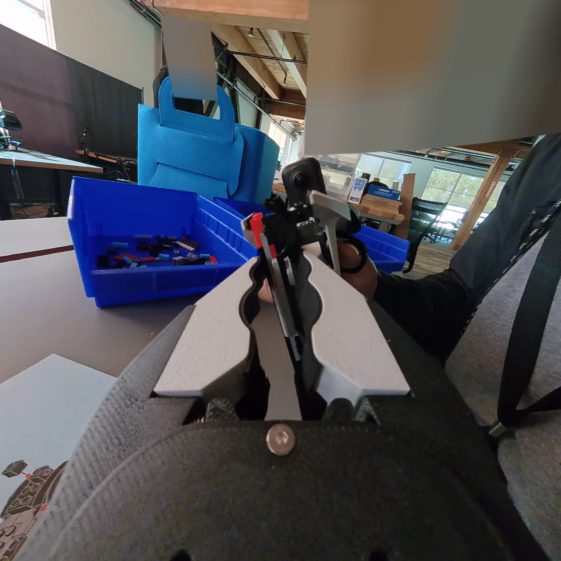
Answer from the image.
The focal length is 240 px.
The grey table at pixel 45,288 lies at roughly 11 in from the camera.
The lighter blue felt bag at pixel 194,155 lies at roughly 22 in from the camera.
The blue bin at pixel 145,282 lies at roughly 11 in from the camera.
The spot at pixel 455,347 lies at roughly 12 in from the camera.
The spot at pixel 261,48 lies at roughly 193 in from the camera.
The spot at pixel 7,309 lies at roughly 9 in from the camera.
